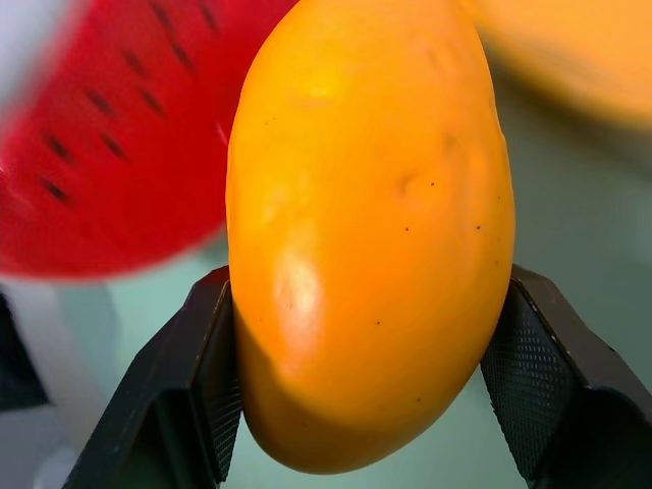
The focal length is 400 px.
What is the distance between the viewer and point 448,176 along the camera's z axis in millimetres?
61

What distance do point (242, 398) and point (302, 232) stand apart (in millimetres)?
34

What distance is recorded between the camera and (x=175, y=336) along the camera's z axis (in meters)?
0.064

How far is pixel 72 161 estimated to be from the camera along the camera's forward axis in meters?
0.109

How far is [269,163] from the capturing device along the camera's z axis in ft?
0.213

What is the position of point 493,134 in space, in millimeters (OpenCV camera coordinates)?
(29, -18, 66)

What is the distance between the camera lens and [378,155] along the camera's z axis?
6.1 centimetres

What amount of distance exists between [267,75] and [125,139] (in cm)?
6.1

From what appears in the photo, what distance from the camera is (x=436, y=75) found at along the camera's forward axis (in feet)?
0.214

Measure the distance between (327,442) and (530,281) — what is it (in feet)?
0.152

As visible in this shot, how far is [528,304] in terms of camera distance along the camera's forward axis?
0.069 meters

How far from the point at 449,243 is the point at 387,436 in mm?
32

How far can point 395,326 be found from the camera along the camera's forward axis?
59 millimetres

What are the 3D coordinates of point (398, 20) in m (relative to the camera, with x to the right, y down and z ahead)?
(0.014, -0.039, 0.069)

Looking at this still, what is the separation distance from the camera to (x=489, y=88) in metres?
0.071

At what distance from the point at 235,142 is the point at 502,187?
0.047m

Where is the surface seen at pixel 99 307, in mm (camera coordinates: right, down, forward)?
(-107, 30, 193)

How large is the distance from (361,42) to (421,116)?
17mm
